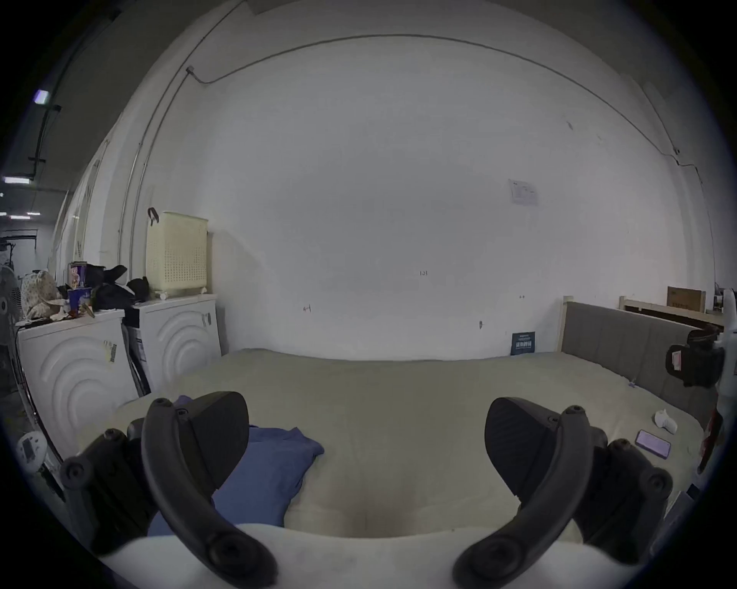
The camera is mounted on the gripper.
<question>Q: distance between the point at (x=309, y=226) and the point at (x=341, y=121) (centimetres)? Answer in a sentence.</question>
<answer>The straight-line distance between the point at (x=309, y=226) and the point at (x=341, y=121) is 69.4 cm.</answer>
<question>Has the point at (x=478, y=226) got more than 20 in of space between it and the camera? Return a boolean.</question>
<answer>true</answer>
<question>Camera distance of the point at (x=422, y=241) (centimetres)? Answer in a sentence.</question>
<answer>The point at (x=422, y=241) appears at a camera distance of 105.4 cm.</answer>
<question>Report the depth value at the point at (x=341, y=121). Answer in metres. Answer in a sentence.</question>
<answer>The point at (x=341, y=121) lies at roughly 1.030 m from the camera.</answer>
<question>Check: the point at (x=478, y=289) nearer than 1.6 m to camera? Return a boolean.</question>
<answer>true</answer>
